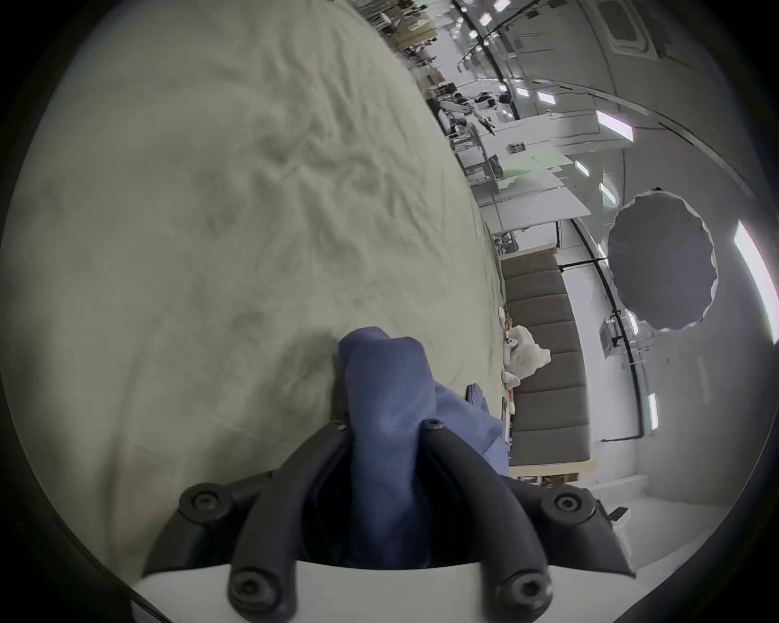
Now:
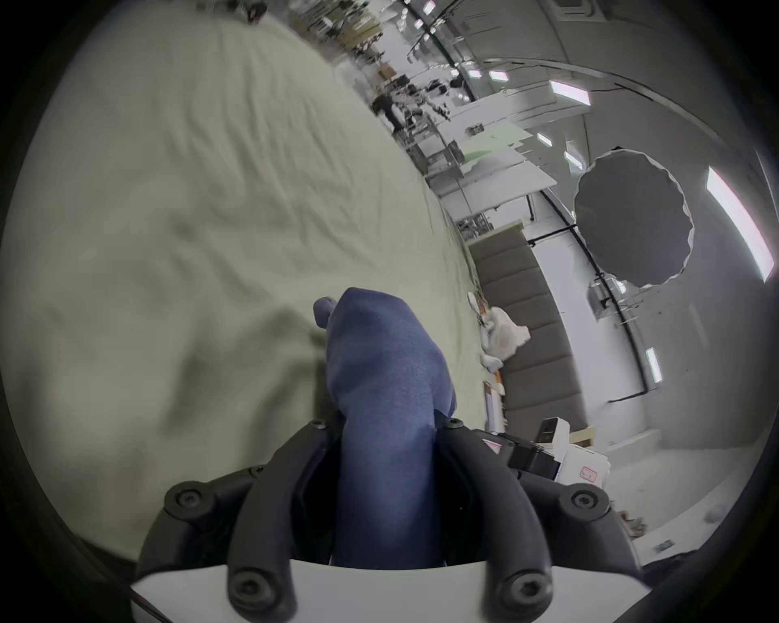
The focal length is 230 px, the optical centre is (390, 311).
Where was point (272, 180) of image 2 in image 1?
[364, 141]
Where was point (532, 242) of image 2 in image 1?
[561, 268]
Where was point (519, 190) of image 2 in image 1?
[552, 215]
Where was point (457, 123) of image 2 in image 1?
[499, 139]
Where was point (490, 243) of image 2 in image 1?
[521, 262]
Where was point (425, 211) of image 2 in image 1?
[471, 218]
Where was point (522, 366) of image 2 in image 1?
[534, 389]
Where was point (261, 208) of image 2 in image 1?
[355, 165]
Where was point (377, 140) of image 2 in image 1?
[436, 138]
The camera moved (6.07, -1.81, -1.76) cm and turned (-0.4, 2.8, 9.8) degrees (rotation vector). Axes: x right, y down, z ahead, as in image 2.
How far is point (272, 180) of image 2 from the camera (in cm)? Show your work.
Same point in image 1: (364, 141)
Lens distortion: too large to triangulate
Depth by eye ≈ 18.9 cm
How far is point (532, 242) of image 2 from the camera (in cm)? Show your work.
Same point in image 1: (561, 268)
Lens distortion: too large to triangulate
Depth by eye ≈ 149.3 cm
